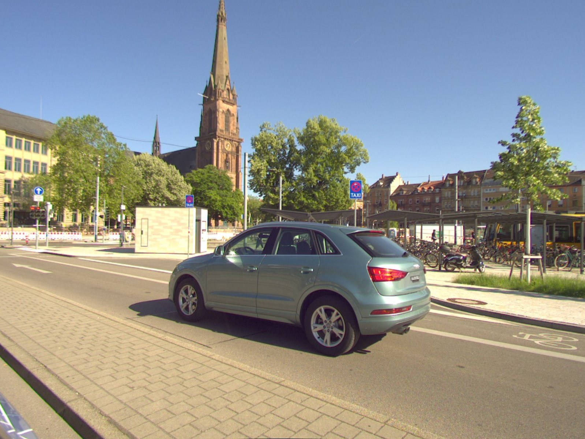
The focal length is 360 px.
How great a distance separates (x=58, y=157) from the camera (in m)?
66.0

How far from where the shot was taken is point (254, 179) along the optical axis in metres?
60.7

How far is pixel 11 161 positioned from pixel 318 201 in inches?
2340

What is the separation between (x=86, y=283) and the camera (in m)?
9.90

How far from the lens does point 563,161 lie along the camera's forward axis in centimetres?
1071

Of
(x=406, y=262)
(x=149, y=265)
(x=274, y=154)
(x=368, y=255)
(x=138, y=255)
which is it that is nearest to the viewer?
(x=406, y=262)

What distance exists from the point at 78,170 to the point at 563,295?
64827 mm

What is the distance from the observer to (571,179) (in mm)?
10938

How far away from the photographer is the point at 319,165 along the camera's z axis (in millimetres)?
63931

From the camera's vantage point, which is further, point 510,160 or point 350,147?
point 350,147

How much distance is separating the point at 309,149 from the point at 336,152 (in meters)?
4.72

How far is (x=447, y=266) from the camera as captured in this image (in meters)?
4.02

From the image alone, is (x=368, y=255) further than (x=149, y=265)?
No

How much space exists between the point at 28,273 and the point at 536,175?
16.5m

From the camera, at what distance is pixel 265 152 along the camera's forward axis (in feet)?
210

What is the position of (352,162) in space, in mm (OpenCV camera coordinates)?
(10062, -9268, 61368)

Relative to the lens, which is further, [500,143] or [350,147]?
[350,147]

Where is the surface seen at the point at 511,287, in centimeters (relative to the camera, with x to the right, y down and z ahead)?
(644, 194, 1088)

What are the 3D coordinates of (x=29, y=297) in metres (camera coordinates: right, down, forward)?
(-5.07, 1.46, 6.92)

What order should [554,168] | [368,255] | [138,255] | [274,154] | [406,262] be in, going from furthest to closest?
[274,154] > [138,255] > [554,168] > [368,255] > [406,262]

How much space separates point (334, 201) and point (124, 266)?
44.8 m

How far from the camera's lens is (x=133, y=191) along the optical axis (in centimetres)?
6438

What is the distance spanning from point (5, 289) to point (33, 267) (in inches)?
300
